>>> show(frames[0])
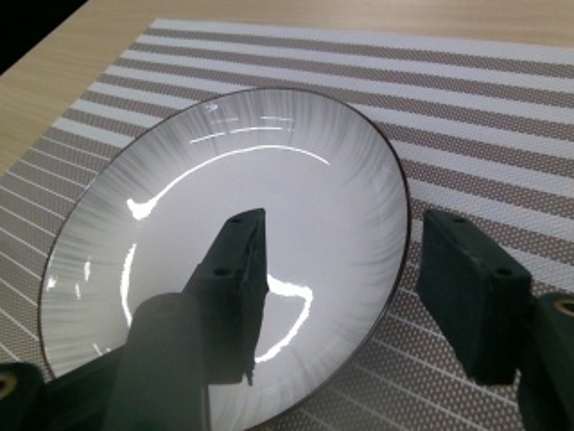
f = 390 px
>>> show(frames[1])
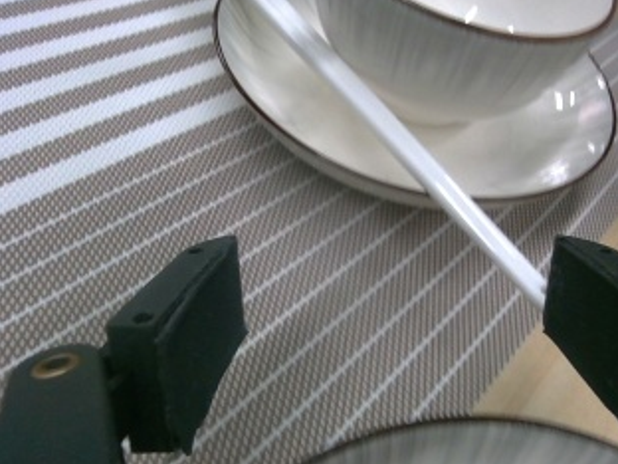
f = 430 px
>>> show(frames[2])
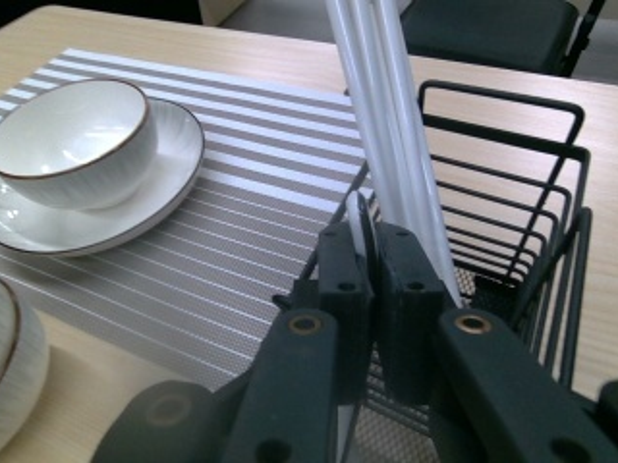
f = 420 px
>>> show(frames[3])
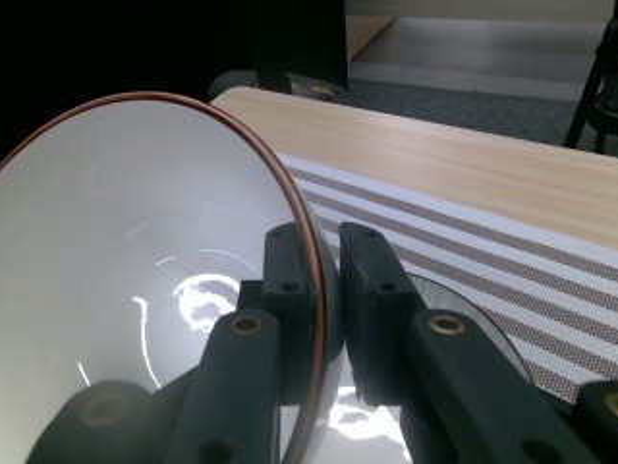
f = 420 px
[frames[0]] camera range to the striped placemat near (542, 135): 19.0 cm
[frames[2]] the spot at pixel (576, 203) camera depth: 15.1 cm
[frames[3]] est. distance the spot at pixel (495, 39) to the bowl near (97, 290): 195.3 cm
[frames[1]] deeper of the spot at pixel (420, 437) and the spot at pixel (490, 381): The spot at pixel (490, 381)
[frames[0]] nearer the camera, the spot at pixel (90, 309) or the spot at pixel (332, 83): The spot at pixel (90, 309)
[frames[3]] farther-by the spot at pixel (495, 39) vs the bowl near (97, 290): 156.7 cm
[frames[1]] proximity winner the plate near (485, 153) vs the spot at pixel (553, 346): The spot at pixel (553, 346)
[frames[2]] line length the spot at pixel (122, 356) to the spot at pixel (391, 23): 24.7 cm
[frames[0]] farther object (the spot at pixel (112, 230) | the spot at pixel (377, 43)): The spot at pixel (377, 43)
